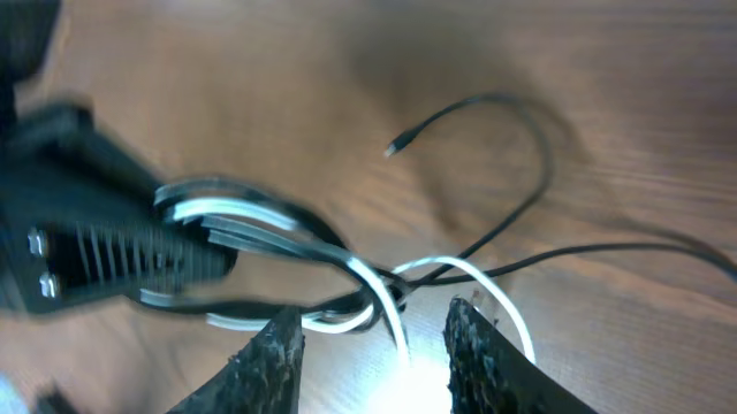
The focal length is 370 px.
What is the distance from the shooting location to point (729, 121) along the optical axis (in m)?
0.238

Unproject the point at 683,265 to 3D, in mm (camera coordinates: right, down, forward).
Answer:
(204, 38, 237)

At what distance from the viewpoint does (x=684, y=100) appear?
9.87 inches

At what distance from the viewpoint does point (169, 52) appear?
572mm

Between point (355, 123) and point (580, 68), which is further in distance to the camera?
point (355, 123)

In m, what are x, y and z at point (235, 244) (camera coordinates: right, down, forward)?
(-0.050, 0.015, 0.145)

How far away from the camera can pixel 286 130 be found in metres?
0.424

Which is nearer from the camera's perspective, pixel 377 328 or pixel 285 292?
pixel 377 328

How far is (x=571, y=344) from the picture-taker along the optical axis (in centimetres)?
26.0

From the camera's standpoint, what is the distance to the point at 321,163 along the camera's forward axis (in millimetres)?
392

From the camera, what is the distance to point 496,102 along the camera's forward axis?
1.026 ft

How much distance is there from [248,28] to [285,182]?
9.03 inches

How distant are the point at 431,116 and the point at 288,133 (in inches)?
6.63

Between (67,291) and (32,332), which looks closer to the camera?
(67,291)

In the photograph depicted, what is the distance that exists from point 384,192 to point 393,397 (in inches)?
7.04

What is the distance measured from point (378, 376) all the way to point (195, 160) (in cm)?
36.1

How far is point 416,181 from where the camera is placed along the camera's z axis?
0.337m

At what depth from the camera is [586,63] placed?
284 millimetres

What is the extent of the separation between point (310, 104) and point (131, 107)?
1.211 feet

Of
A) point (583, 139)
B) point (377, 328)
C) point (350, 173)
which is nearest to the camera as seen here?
point (583, 139)

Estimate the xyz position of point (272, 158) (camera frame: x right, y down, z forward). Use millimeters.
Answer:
(-106, -54, 429)

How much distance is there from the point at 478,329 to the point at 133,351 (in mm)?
565

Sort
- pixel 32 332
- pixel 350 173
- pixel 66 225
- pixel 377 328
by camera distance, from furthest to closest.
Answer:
pixel 32 332, pixel 350 173, pixel 377 328, pixel 66 225
